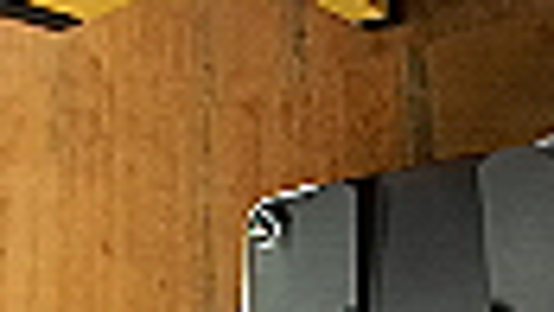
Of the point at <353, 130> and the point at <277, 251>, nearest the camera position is the point at <277, 251>.
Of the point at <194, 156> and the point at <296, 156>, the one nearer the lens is the point at <296, 156>.
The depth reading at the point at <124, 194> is 1.7 m.
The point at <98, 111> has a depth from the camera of 1.9 m.
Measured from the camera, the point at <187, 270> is 1.5 m away.
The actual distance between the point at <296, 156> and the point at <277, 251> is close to 0.4 m.
